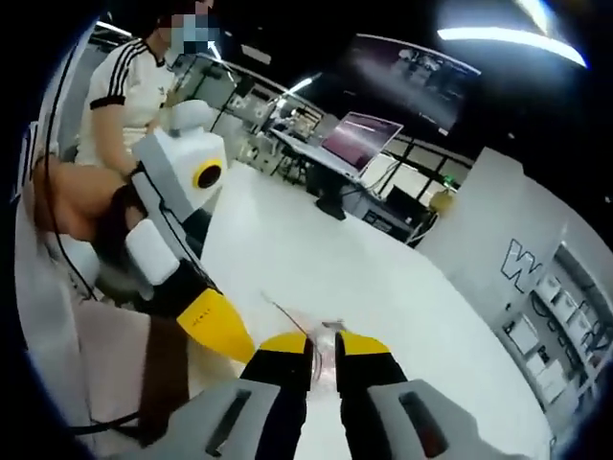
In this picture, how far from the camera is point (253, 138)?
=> 379.1 cm
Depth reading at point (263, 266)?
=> 22.9 cm
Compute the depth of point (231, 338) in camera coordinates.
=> 9.2 cm
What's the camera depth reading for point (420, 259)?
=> 92.7 cm
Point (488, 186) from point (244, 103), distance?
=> 532.3 cm
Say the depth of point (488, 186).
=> 198.1 cm
